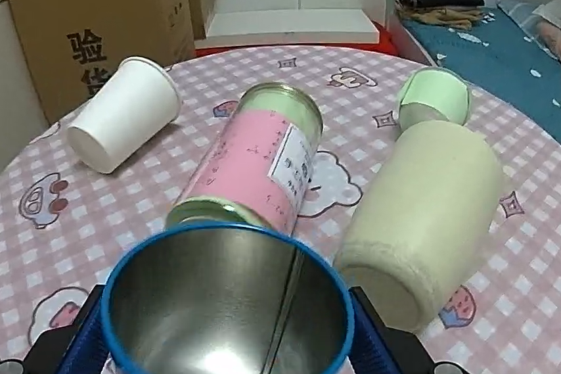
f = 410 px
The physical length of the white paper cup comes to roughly 10 cm.
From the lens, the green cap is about 28 cm away.
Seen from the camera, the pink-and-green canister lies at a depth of 22 cm.
